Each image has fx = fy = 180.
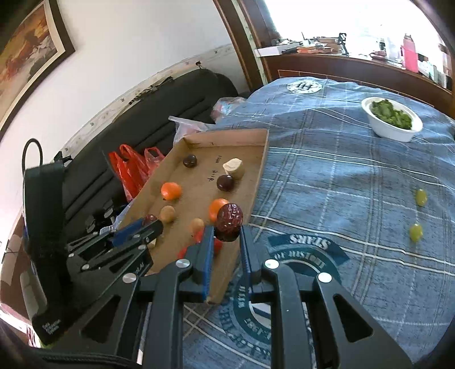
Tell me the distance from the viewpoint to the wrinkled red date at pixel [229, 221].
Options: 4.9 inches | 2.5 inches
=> 4.9 inches
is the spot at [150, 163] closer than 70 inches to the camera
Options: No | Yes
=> Yes
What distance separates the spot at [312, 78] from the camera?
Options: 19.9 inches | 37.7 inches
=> 19.9 inches
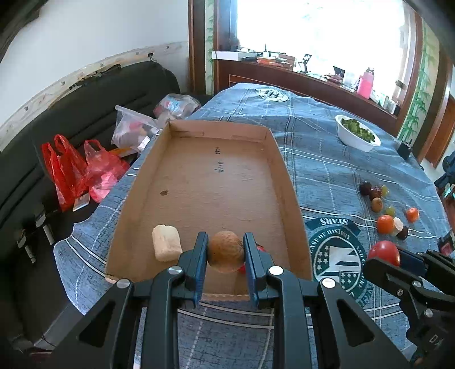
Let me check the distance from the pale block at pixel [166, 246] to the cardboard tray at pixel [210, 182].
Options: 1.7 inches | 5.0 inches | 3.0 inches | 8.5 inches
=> 5.0 inches
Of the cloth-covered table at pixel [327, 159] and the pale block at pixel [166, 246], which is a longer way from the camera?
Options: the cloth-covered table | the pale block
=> the cloth-covered table
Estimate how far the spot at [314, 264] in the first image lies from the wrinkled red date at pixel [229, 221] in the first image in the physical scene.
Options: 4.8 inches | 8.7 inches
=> 4.8 inches
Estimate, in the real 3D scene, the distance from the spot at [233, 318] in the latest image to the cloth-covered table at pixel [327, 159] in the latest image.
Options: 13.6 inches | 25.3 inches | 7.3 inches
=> 13.6 inches
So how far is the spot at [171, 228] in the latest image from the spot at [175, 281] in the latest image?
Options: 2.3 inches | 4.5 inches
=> 4.5 inches
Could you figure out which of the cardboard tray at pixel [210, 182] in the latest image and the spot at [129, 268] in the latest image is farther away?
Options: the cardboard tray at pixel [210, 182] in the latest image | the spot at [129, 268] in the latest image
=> the cardboard tray at pixel [210, 182] in the latest image
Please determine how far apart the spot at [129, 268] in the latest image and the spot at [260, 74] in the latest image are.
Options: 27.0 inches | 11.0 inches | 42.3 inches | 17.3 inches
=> 42.3 inches
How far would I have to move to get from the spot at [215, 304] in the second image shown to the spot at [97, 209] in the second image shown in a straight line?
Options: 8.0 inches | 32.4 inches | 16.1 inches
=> 8.0 inches
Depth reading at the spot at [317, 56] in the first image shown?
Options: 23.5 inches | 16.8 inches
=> 23.5 inches
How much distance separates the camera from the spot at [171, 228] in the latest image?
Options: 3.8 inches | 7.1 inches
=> 7.1 inches
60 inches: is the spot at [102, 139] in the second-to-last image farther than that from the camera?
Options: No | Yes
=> No
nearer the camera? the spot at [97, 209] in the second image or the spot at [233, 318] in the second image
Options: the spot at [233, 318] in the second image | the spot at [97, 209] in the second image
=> the spot at [233, 318] in the second image
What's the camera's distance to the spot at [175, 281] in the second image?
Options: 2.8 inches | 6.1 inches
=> 2.8 inches
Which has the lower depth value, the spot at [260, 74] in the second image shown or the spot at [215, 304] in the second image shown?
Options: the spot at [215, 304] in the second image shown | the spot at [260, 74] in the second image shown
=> the spot at [215, 304] in the second image shown
